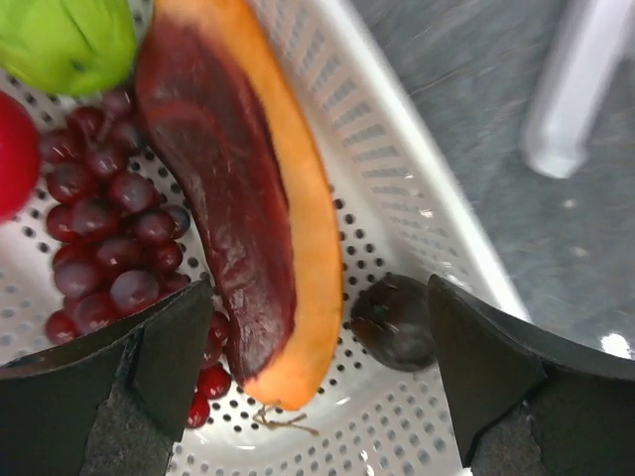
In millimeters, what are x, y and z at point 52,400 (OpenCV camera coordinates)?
(-44, 26, 62)

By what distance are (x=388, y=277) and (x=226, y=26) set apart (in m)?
0.161

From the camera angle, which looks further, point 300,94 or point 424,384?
point 424,384

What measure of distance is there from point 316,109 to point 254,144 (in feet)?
0.134

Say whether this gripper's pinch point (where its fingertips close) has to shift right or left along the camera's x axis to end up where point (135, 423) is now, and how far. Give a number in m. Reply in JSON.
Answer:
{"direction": "left", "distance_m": 0.042}

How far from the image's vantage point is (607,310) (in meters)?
0.292

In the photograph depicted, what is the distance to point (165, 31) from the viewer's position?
0.618ft

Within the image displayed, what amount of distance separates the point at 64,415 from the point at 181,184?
162mm

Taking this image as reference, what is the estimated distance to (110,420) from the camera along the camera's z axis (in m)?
0.079

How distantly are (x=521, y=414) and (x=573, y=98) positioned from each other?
22.3cm

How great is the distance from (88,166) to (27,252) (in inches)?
3.37

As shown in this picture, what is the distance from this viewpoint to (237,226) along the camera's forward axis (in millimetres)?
217

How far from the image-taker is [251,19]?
19.3 centimetres

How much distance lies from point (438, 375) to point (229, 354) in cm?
13.1

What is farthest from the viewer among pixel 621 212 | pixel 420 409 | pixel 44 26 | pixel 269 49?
pixel 621 212

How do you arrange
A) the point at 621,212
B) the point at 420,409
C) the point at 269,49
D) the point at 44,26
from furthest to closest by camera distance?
the point at 621,212
the point at 420,409
the point at 269,49
the point at 44,26

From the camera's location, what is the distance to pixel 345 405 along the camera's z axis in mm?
274

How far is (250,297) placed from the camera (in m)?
0.230

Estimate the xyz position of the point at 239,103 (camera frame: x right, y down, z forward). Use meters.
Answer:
(-0.043, -0.070, 0.200)

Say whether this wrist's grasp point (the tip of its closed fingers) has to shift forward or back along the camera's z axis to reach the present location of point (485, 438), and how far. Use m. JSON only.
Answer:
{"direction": "back", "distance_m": 0.053}

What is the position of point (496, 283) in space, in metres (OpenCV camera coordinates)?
(0.080, 0.020, 0.178)

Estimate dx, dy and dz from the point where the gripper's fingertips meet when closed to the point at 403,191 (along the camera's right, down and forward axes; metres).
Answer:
(0.043, -0.043, 0.050)

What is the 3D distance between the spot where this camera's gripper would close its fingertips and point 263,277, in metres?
0.084

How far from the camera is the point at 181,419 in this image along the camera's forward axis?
116 millimetres

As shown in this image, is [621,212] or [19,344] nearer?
[19,344]

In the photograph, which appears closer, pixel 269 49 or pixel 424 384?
pixel 269 49

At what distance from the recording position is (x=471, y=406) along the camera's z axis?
0.105m
